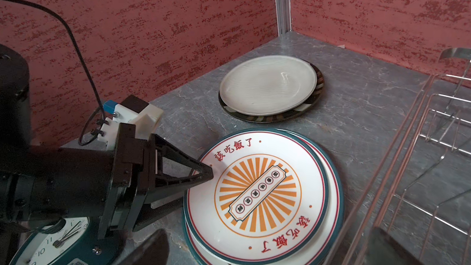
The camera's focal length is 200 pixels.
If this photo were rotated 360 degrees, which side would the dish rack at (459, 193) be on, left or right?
right

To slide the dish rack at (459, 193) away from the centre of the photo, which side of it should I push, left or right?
left

